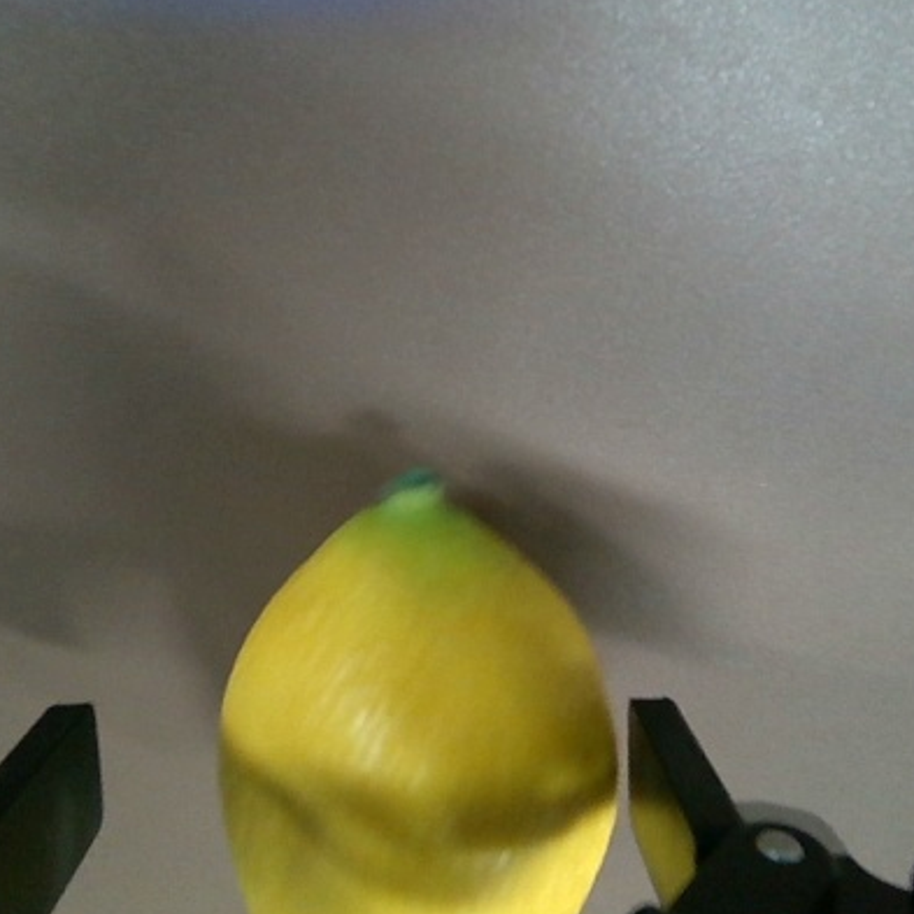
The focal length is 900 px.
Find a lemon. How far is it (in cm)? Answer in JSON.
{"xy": [422, 731], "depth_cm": 12.5}
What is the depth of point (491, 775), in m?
0.12
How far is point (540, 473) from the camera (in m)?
0.16
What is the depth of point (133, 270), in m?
0.15
